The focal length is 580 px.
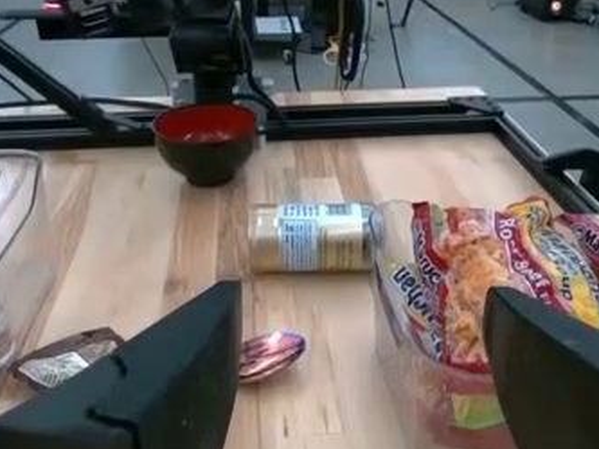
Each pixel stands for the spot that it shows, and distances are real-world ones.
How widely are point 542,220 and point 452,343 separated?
118 mm

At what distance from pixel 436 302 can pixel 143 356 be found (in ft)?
0.91

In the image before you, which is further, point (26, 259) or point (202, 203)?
point (202, 203)

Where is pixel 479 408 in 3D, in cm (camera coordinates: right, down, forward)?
(9.4, 9.6, 30.6)

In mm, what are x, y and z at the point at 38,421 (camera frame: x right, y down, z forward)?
(-27, 20, 60)

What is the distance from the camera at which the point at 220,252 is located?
549 millimetres

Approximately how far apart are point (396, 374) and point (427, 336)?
57mm

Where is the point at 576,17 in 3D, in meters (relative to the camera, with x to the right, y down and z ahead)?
(2.242, -1.681, 4.640)

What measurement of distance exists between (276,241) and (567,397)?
1.366 ft

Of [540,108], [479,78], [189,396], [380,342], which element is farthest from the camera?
[479,78]

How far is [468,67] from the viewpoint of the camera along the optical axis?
367.6 cm

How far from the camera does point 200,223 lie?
1.941ft

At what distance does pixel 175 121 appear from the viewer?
0.66m

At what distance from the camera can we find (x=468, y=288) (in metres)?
0.31

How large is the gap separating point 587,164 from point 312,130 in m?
0.33

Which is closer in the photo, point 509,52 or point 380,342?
point 380,342

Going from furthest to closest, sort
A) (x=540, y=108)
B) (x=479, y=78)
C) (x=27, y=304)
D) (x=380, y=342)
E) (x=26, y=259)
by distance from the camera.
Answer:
(x=479, y=78)
(x=540, y=108)
(x=26, y=259)
(x=27, y=304)
(x=380, y=342)

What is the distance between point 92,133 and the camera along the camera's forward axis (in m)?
0.74

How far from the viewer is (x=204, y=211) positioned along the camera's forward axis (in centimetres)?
61.2

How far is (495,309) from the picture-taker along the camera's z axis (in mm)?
99

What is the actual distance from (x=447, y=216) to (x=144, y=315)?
0.838ft

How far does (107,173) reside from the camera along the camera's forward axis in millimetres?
683

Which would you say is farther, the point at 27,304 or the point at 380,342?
the point at 27,304
